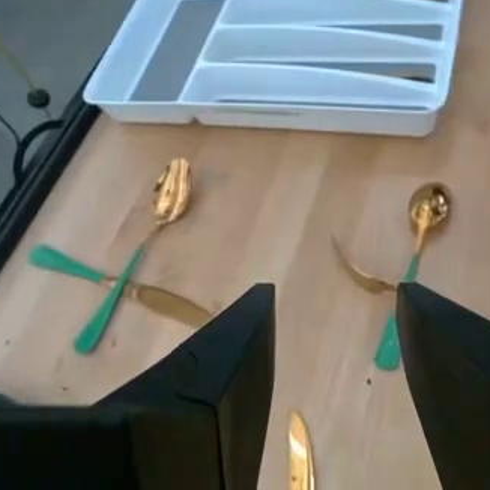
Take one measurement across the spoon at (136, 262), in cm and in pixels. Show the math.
Physical span ≈ 19.4 cm
Endpoints: (90, 351), (189, 162)
Apparent span = √((189 - 90)² + (351 - 162)²) = 213 px
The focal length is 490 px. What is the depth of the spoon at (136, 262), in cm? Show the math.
Depth = focal length · physical span / apparent span = 490 · 19.4 / 213 = 44.6 cm
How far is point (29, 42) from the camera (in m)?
2.325
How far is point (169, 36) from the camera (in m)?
0.625
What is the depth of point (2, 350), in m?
0.449
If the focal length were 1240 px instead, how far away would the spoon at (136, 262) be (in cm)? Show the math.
Depth = focal length · physical span / apparent span = 1240 · 19.4 / 213 = 112.9 cm
